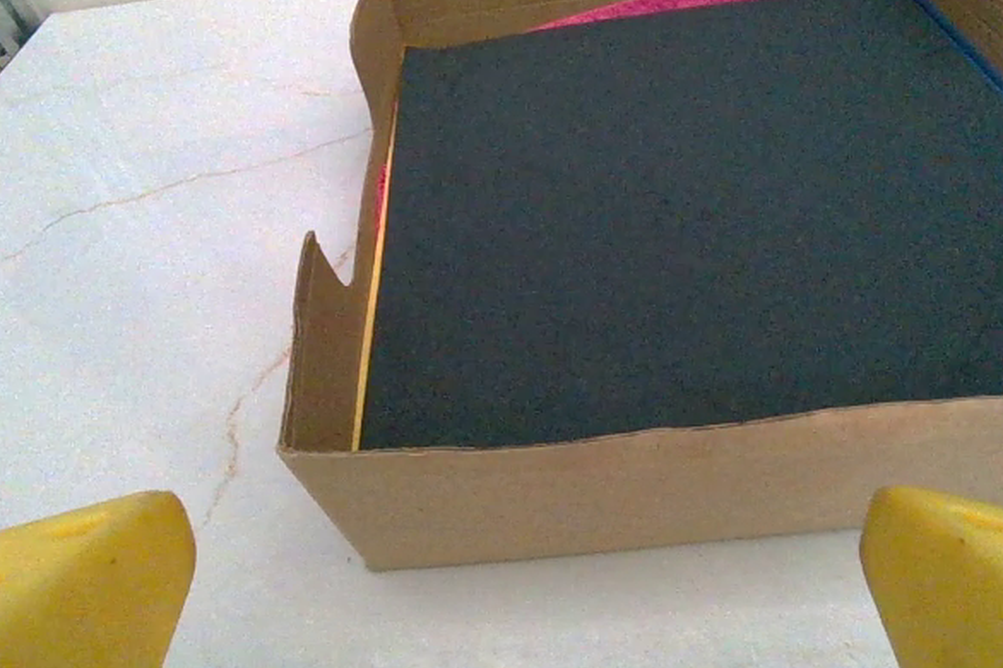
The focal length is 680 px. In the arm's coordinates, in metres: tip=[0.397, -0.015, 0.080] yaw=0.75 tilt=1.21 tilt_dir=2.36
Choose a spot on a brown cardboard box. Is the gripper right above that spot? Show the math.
Brown cardboard box: at (415, 507)
Going straight down, the gripper lands at: (554, 655)
Gap right in the picture ≈ -0.024 m
Gap up in the picture ≈ 0.017 m
Picture right, in the arm's axes = (cos(yaw), sin(yaw)) = (cos(0.75), sin(0.75)) = (0.732, 0.682)
Picture up, in the arm's axes = (-sin(yaw), cos(yaw)) = (-0.682, 0.732)
Move = gap right × picture right + gap up × picture up = -0.024 × (0.732, 0.682) + 0.017 × (-0.682, 0.732) = (-0.029, -0.004) m
Goal = tip + move = (0.397, -0.015) + (-0.029, -0.004) = (0.368, -0.019) m
Distance to move = √((-0.029)² + (-0.004)²) = 0.029 m
Lined up (within 0.02 m)? 0.029 ≥ 0.02, so no
